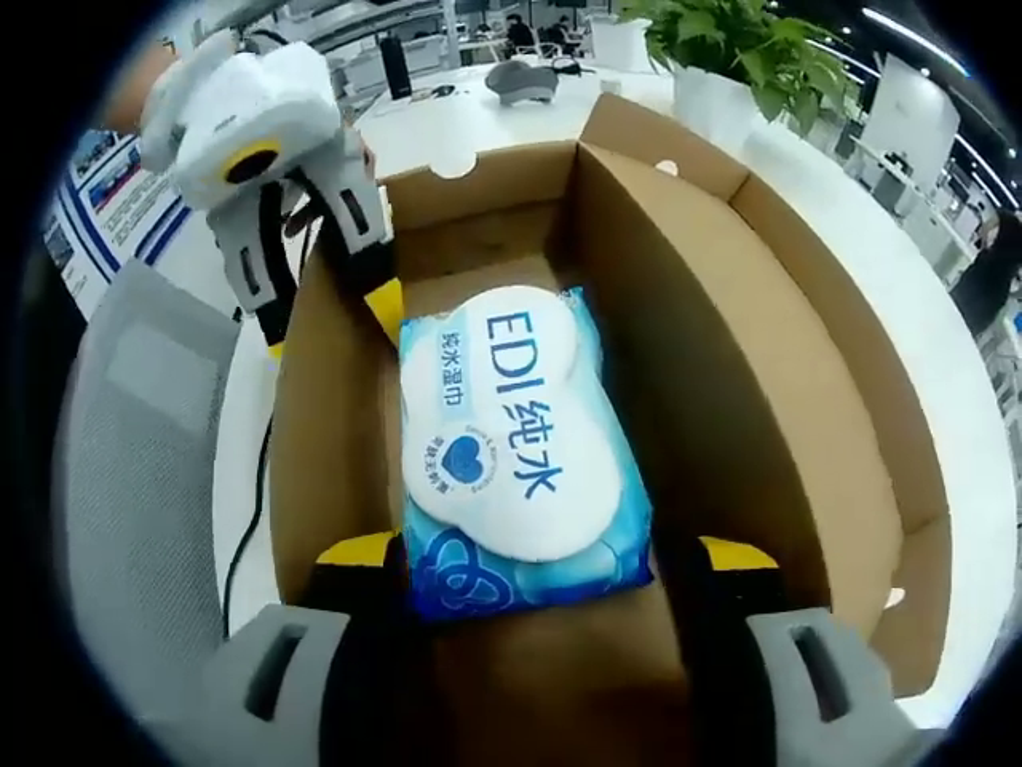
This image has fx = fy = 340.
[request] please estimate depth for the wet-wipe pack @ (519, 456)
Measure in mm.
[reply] The wet-wipe pack @ (519, 456) sits about 107 millimeters away.
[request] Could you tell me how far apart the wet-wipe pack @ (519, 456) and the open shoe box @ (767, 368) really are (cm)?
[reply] Approximately 8.6 centimeters.
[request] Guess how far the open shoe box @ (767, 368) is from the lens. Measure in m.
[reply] 0.090 meters or so.
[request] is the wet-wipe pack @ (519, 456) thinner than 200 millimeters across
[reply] yes
